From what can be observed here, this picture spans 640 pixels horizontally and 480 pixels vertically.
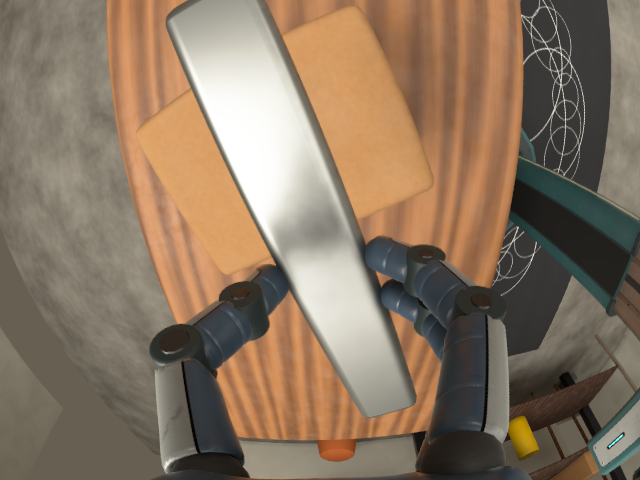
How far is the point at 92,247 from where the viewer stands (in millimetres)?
1422

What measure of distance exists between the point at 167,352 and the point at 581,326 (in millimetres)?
2872

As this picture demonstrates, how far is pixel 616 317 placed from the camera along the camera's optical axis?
1.75 meters

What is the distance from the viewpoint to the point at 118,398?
87.65 inches

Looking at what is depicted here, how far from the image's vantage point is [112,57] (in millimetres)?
354

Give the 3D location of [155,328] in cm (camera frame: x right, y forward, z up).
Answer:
(-107.8, 169.7, -58.0)

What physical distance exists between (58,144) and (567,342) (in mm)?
3864

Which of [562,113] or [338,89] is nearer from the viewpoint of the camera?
[338,89]

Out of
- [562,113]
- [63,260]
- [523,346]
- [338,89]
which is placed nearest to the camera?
[338,89]

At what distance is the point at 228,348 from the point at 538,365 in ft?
9.38

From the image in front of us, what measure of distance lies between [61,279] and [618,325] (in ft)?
15.80

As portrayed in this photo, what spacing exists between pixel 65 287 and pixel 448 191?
236.2 cm

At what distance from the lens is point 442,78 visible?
38.3 cm

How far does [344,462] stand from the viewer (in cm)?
218.2

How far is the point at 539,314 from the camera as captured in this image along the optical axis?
1627mm

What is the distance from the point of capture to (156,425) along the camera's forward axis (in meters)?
2.42

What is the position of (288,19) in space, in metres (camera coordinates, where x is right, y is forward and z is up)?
(-0.045, 0.348, 0.317)

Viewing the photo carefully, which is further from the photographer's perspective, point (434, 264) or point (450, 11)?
point (450, 11)

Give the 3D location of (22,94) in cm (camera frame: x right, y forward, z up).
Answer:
(-173.4, 96.3, 84.8)

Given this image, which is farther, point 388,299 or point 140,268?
point 140,268

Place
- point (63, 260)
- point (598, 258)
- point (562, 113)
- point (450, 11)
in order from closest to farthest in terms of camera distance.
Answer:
1. point (450, 11)
2. point (598, 258)
3. point (562, 113)
4. point (63, 260)

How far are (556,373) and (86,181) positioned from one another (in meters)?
3.95

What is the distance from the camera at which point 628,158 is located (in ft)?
3.64
